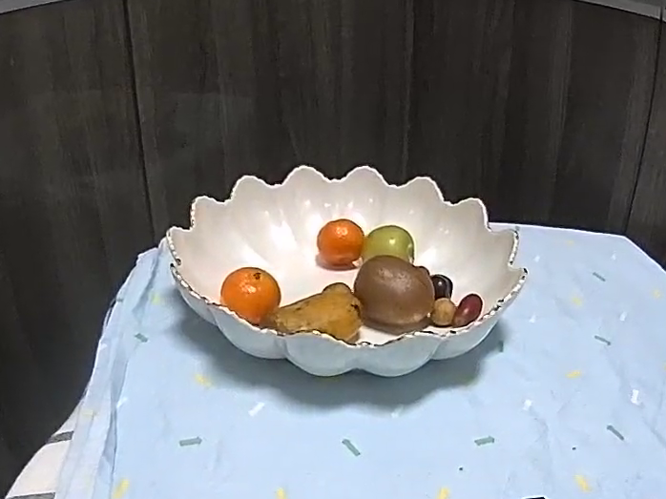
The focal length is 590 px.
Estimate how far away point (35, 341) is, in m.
0.671
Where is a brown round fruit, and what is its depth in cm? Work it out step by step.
Position in the image: (397, 296)
Edges: (354, 284), (432, 303)
Size in the image = √((432 - 354)² + (303 - 284)²) = 80 px
Actual size ≈ 6.1 cm
Distance = focal length · actual size / size in the image = 590 · 6.1 / 80 = 45.0 cm
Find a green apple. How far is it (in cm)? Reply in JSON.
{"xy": [386, 240], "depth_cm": 48.8}
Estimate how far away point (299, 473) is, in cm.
35.0
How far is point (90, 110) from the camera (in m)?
0.577
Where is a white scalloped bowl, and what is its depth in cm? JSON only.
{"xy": [264, 227], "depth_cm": 54.7}
